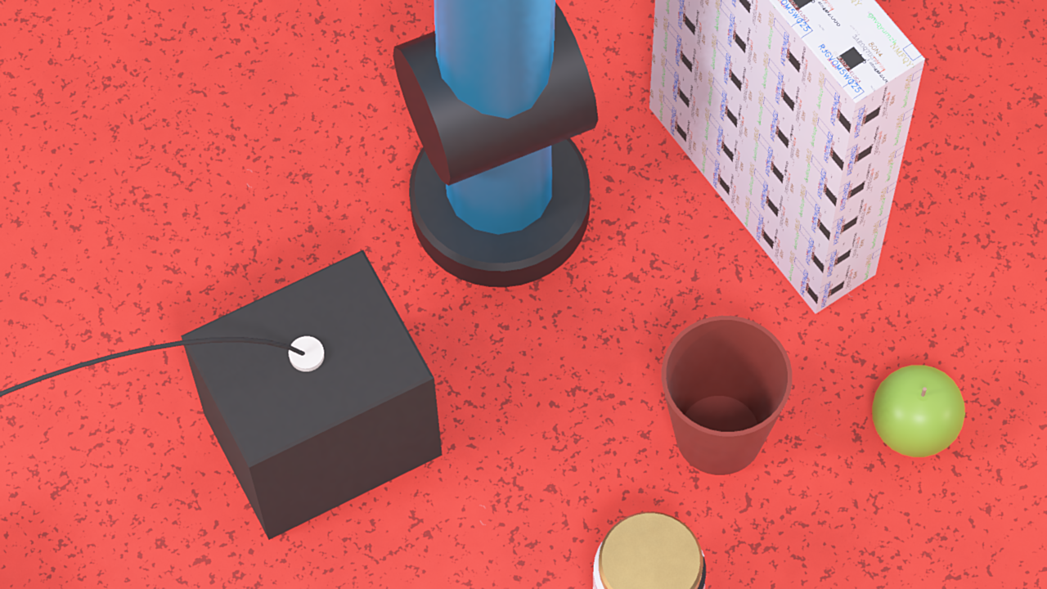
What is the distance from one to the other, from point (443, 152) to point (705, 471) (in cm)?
29.3

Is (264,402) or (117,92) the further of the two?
(117,92)

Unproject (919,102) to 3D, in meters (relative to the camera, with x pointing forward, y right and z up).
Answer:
(2.096, 0.280, 0.136)

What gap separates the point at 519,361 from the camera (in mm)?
2018

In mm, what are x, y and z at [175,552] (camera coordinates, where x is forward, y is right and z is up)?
(1965, -231, -171)

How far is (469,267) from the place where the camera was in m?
2.02

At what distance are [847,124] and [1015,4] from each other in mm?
396

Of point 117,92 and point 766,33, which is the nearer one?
point 766,33

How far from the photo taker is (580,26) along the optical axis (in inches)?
83.64

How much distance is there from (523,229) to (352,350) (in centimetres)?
20.0

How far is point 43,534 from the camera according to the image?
1.97 metres

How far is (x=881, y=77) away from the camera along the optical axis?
175.5 cm

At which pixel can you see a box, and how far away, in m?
(793,123), 1.861 m

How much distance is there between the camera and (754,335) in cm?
192.3

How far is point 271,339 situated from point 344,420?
7.2 cm

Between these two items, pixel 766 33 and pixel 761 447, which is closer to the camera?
pixel 766 33

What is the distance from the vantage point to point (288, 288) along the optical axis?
189.0 cm

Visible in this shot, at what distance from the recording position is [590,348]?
2.02 metres
